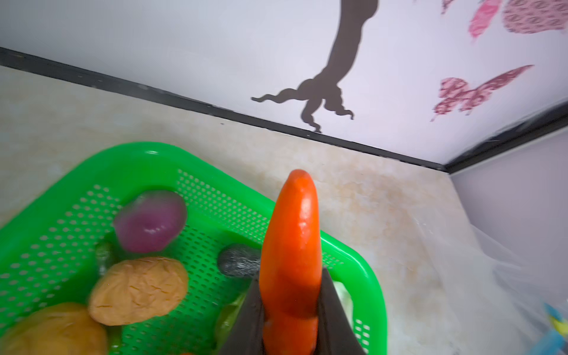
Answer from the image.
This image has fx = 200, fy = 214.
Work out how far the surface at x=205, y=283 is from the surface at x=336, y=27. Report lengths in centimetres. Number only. 40.2
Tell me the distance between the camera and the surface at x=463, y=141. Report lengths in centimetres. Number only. 63.0
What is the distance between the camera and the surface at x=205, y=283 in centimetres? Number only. 26.2
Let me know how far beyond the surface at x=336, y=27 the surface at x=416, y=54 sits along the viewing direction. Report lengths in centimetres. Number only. 5.3
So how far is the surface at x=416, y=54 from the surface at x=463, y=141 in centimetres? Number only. 42.8
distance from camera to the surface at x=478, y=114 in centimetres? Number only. 52.9
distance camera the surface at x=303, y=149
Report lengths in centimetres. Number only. 44.1
